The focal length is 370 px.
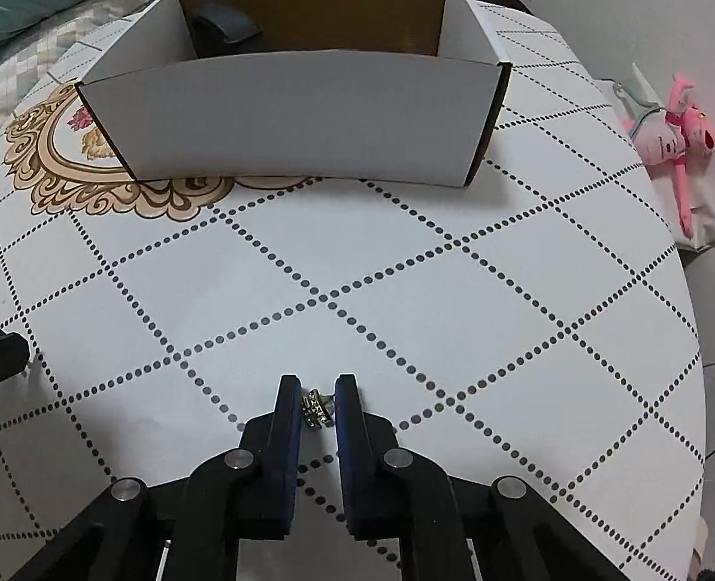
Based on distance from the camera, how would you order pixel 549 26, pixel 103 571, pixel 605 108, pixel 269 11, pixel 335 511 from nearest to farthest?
pixel 103 571 < pixel 335 511 < pixel 269 11 < pixel 605 108 < pixel 549 26

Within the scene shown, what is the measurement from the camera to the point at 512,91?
21.5 cm

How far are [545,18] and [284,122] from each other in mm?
1524

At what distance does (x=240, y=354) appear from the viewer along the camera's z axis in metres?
0.136

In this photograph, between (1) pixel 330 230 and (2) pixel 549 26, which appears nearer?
(1) pixel 330 230

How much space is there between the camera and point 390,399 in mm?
131

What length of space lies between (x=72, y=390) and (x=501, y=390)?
183mm

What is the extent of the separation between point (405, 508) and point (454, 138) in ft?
0.451

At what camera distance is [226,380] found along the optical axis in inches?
5.19

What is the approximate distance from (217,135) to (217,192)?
32mm

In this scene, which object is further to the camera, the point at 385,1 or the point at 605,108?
the point at 605,108

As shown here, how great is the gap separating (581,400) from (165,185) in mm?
225

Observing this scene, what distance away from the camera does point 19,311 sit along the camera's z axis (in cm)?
13.8

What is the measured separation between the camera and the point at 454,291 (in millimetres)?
150

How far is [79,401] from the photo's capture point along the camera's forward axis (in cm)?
12.3

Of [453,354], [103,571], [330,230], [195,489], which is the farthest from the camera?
[330,230]

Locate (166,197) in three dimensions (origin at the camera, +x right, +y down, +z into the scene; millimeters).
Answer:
(-97, -49, 168)

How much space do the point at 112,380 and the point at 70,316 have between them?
0.045m

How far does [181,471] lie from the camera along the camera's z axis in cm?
11.6

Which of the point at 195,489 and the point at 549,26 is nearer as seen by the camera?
the point at 195,489

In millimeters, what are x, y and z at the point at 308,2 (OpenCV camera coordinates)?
(-25, -181, 179)

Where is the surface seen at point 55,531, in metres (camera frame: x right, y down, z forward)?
(-0.130, 0.109, 0.095)

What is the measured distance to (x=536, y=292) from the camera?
15.1 centimetres
